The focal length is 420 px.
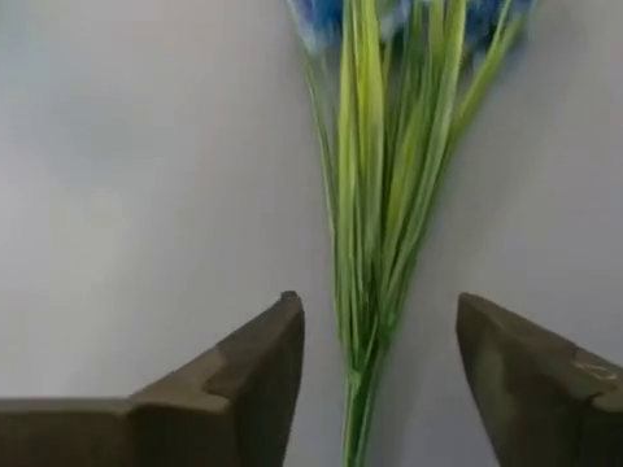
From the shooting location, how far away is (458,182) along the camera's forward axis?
0.145 meters

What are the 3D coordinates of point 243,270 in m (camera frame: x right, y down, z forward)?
(-0.024, 0.013, 0.152)

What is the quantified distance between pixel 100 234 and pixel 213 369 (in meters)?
0.126

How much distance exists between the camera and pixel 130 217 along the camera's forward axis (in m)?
0.171

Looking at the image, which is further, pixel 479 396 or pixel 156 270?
pixel 156 270

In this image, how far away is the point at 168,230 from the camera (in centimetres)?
16.5

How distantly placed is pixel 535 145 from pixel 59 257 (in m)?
0.185

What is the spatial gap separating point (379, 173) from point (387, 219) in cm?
1.6

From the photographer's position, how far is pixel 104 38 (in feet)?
0.697

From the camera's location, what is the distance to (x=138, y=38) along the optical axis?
0.680 ft

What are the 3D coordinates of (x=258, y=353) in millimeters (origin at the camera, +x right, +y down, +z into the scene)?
(-9, 20, 72)

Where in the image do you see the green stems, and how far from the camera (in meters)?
[371,195], 0.138 meters

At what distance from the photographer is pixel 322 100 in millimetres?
169

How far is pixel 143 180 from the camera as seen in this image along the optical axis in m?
0.176

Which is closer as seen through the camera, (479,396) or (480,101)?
(479,396)

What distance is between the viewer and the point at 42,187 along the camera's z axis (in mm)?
186

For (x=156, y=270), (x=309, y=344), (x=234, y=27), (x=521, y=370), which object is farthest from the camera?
(x=234, y=27)

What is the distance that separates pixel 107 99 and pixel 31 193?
5.2 cm
